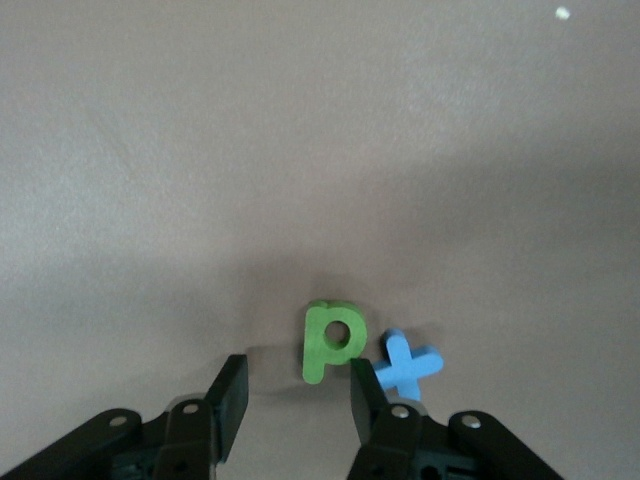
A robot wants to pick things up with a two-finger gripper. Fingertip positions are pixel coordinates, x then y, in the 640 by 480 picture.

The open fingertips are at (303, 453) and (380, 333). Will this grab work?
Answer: No

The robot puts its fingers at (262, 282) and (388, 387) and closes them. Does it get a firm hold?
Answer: No

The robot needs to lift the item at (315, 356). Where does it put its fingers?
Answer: [[312, 272], [350, 393]]

